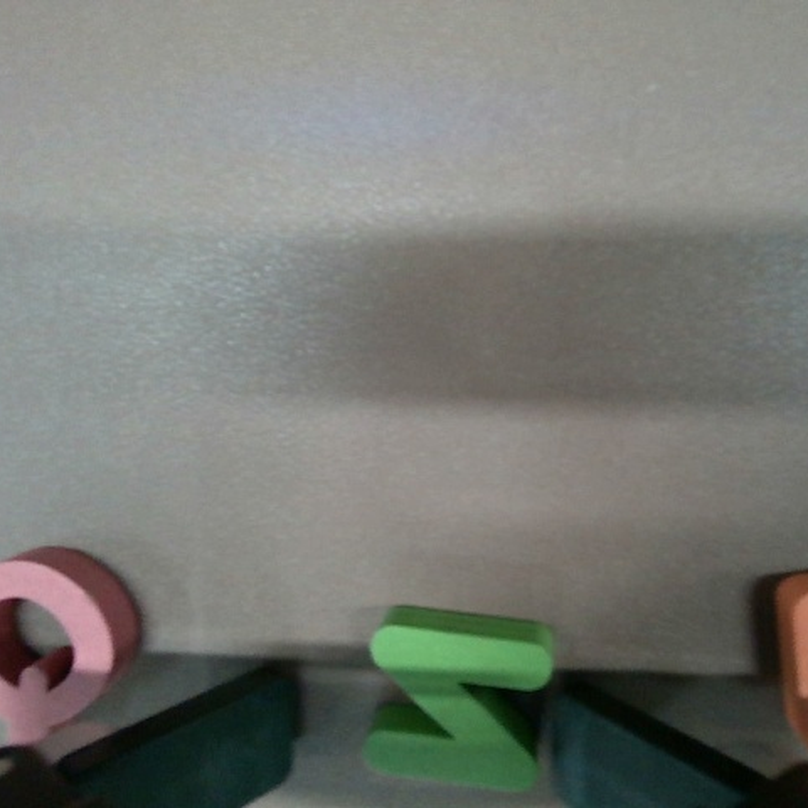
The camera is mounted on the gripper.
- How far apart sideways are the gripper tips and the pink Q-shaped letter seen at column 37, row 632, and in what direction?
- left: 7.5 centimeters
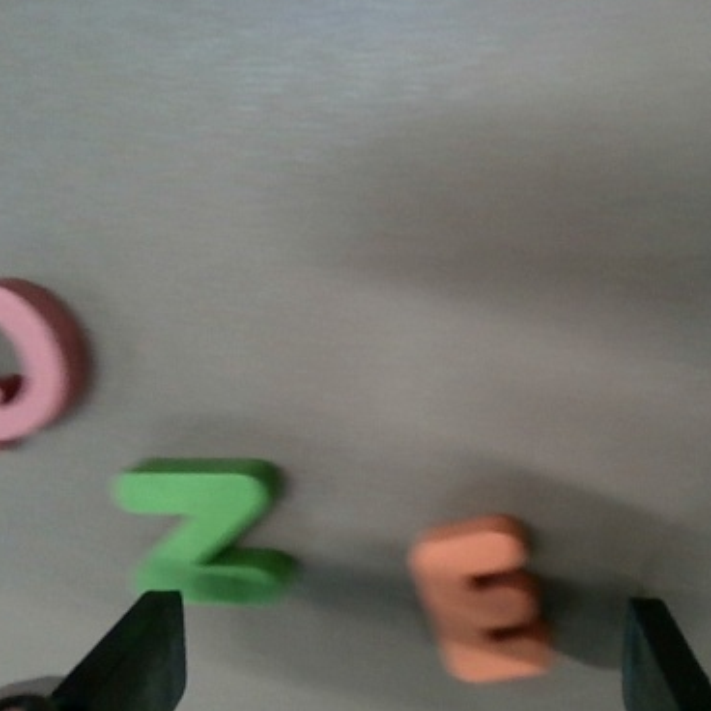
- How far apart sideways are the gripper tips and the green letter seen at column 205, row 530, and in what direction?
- left: 3.8 centimeters
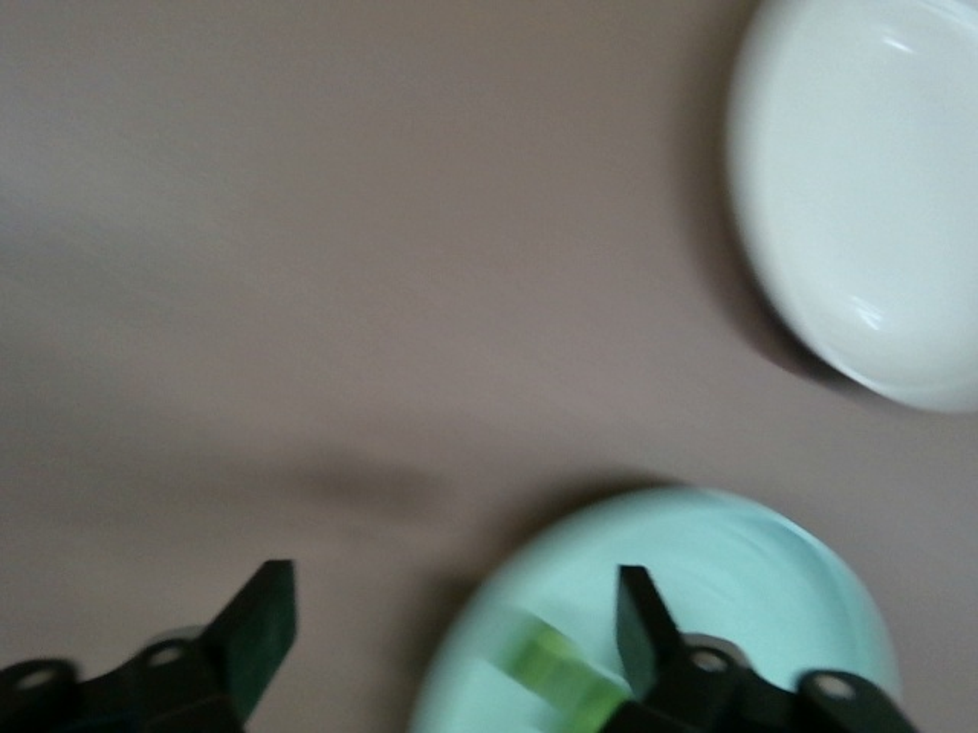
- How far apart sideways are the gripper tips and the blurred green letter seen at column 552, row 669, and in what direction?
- right: 3.3 centimeters
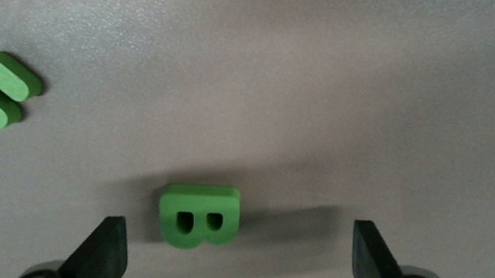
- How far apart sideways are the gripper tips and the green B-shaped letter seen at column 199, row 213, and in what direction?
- left: 1.5 centimeters
